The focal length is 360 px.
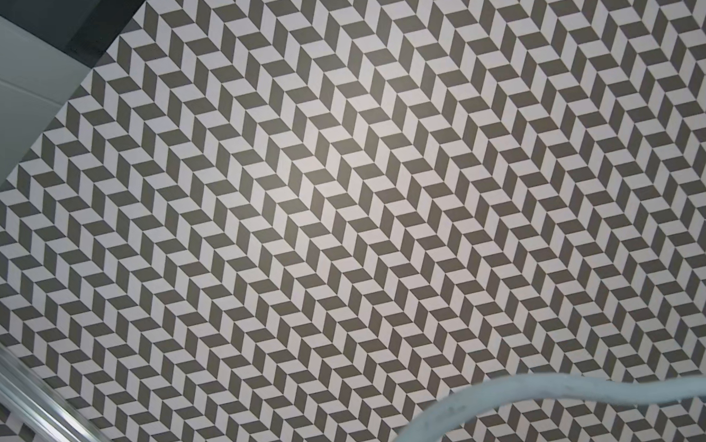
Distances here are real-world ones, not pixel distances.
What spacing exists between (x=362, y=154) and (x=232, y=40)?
189mm

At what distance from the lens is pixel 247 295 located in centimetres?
44.6

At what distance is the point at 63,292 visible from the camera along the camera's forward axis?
441mm

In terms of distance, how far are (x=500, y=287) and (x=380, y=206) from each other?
18.2 centimetres

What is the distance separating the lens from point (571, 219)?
454 millimetres

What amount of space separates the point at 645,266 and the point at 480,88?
301mm

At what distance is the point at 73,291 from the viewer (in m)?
0.441

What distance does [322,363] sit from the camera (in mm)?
452

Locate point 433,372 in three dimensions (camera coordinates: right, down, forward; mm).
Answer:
(109, 191, 456)

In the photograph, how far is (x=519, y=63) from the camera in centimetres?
44.2

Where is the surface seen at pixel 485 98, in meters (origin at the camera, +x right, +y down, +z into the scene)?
(0.155, -0.130, 0.443)

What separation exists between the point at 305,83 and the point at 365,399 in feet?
1.251

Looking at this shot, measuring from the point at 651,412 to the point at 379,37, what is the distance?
0.588 m

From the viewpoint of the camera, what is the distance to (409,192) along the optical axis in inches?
17.57

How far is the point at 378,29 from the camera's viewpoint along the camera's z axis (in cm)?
43.8

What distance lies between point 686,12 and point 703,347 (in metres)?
0.388

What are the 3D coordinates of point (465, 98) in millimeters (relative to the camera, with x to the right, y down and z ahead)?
(133, -131, 442)

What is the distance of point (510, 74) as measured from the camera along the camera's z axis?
44.2 cm
